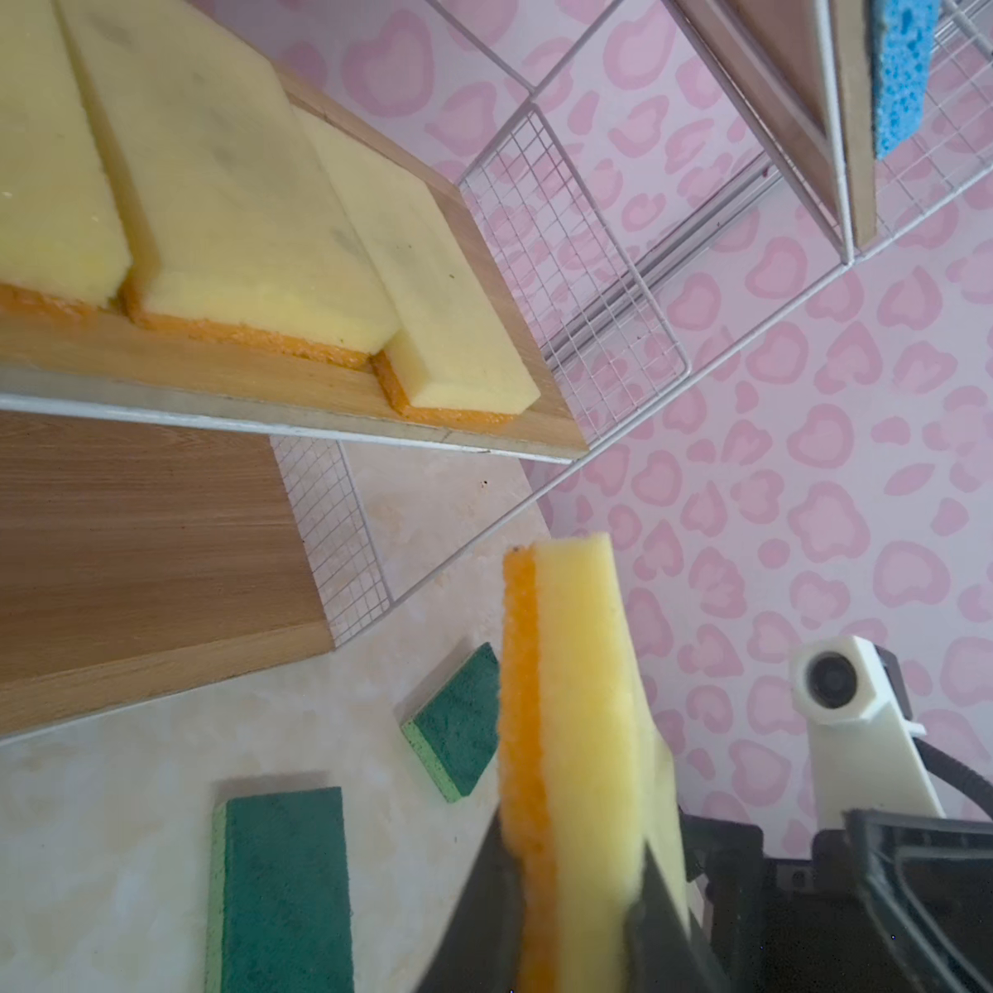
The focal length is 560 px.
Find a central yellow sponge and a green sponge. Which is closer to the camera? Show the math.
Central yellow sponge: pixel (583, 753), depth ~ 7.7 cm
Green sponge: pixel (280, 860), depth ~ 30.9 cm
Compare the depths: 7.7 < 30.9
Answer: central yellow sponge
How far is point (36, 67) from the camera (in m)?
0.119
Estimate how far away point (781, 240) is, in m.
0.682
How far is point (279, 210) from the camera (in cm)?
16.0
